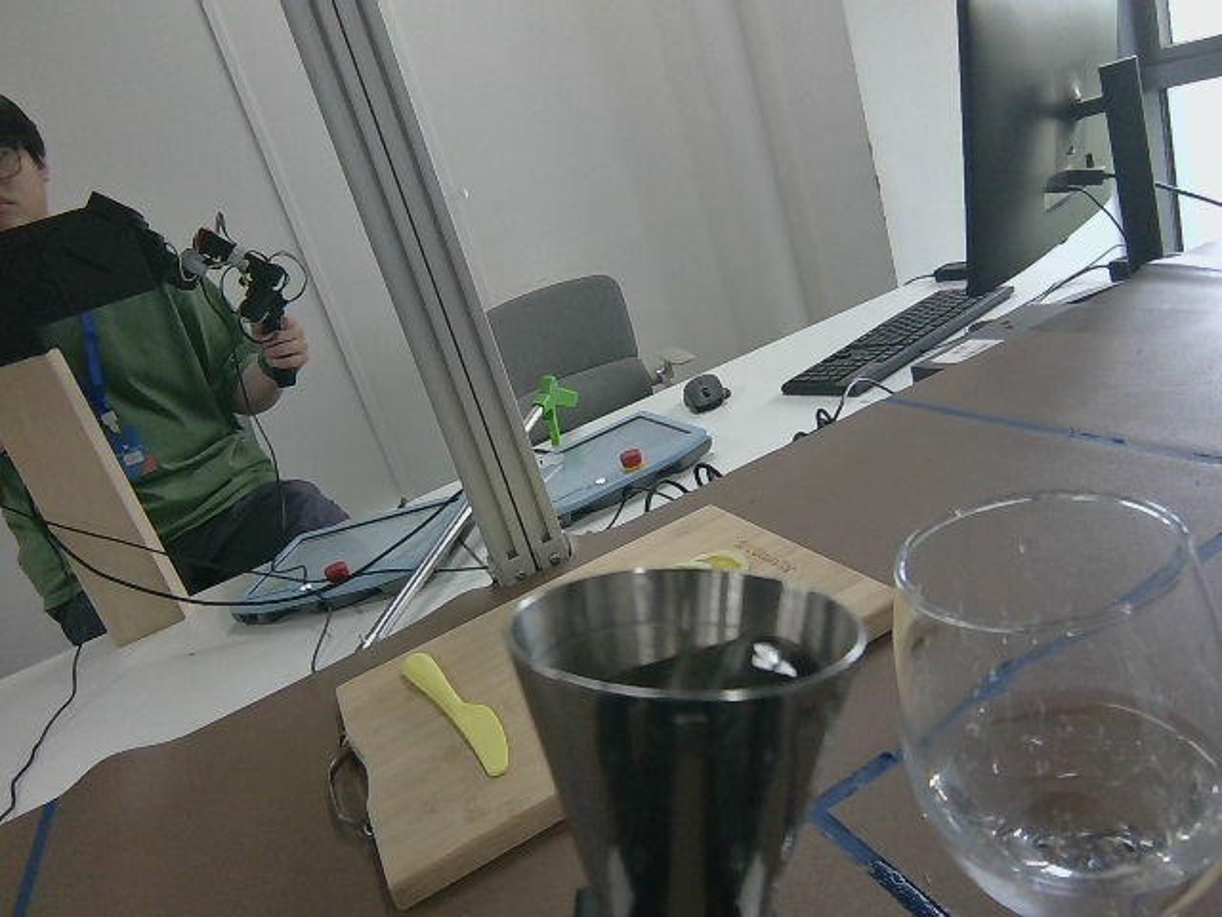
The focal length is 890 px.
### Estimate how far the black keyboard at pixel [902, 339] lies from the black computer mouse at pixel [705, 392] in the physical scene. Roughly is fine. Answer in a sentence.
The distance from the black computer mouse at pixel [705, 392] to the black keyboard at pixel [902, 339] is 31 centimeters.

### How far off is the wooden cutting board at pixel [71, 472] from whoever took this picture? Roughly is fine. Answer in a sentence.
The wooden cutting board at pixel [71, 472] is at a depth of 115 centimeters.

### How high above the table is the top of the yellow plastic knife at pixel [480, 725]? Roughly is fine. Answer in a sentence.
Measured up from the table, the highest point of the yellow plastic knife at pixel [480, 725] is at 2 centimeters.

